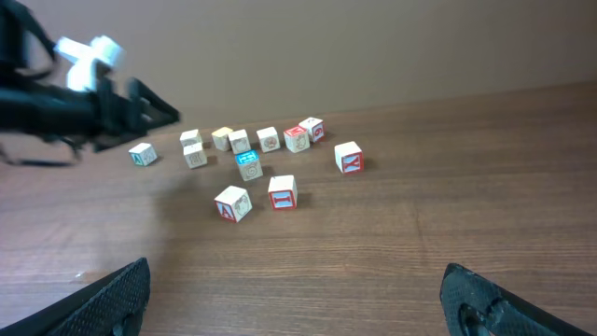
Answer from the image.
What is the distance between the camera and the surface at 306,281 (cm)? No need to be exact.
28 cm
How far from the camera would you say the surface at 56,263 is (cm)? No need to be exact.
36 cm
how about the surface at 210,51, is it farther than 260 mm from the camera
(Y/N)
Y
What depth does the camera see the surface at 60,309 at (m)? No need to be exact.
0.06 m
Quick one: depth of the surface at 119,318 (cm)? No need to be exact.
8 cm
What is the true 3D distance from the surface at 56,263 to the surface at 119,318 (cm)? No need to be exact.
38 cm
